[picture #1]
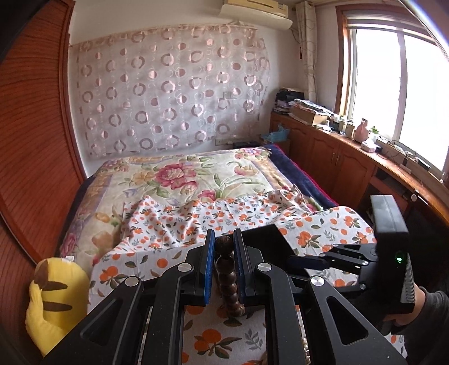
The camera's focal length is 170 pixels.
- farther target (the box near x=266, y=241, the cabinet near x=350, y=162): The cabinet
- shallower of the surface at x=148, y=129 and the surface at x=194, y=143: The surface at x=148, y=129
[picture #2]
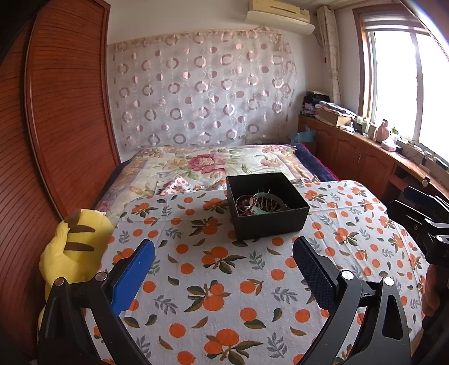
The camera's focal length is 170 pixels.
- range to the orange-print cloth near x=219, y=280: 22 cm
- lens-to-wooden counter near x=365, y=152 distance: 109 cm
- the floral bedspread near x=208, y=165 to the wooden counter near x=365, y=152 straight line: 133 cm
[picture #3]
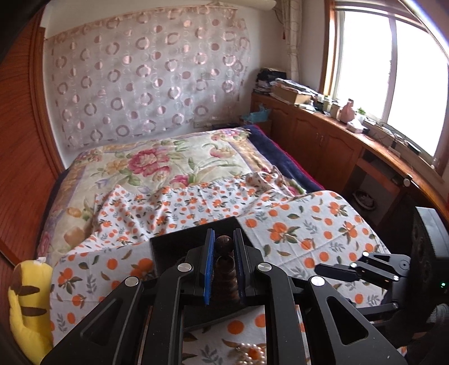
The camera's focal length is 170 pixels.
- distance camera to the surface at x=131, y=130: 164 cm
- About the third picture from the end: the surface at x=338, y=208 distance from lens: 41 cm
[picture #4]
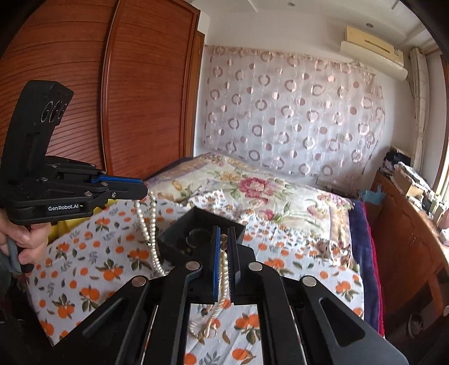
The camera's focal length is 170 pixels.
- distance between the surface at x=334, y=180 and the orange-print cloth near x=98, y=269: 221 cm
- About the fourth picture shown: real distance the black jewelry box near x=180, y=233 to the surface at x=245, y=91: 201 cm
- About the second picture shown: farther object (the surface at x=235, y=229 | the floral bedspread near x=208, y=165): The floral bedspread near x=208, y=165
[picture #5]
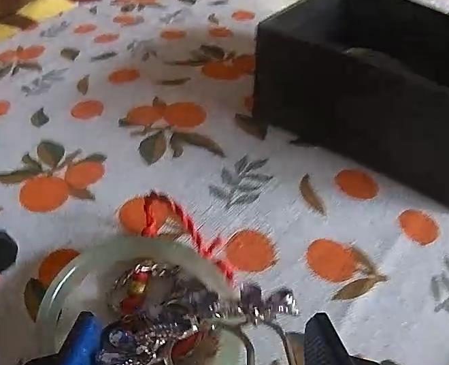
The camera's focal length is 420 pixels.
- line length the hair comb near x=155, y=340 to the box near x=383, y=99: 14 cm
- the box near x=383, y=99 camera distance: 18 cm
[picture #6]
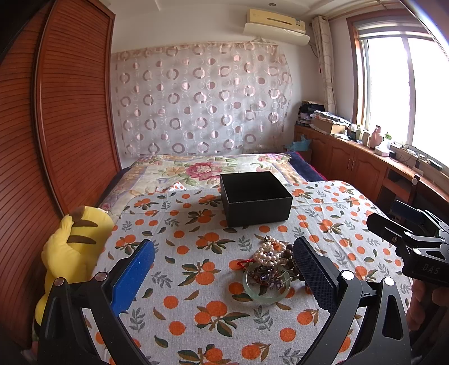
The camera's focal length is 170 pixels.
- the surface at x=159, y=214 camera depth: 36 cm
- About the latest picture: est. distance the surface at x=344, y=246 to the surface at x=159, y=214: 39 cm
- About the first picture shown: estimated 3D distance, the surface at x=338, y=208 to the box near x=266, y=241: 28 cm
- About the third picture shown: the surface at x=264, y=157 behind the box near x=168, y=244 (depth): 83 cm
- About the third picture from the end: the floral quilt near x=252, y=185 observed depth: 121 cm
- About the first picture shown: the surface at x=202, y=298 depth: 7 cm
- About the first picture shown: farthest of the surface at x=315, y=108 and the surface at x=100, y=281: The surface at x=315, y=108
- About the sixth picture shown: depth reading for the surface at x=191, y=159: 144 cm
